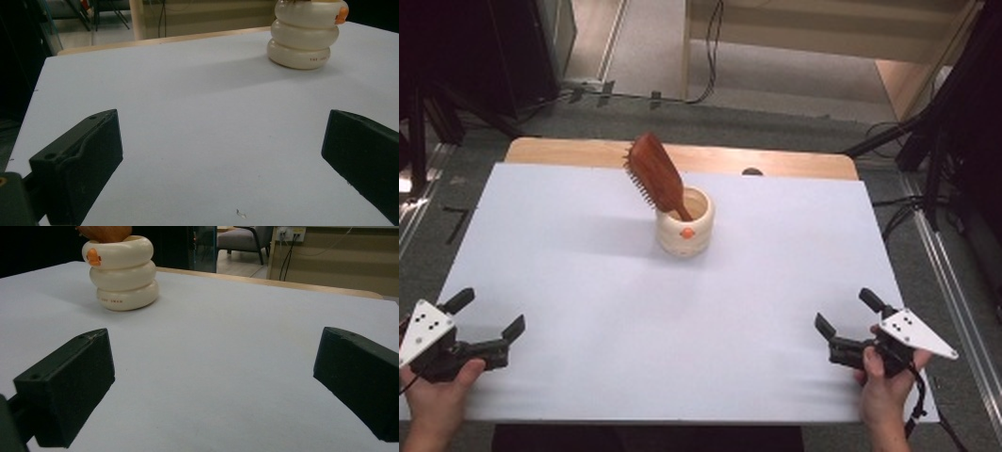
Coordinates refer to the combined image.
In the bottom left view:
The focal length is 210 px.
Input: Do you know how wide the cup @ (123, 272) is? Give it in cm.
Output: 9.6 cm.
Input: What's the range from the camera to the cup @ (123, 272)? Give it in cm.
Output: 29.2 cm.
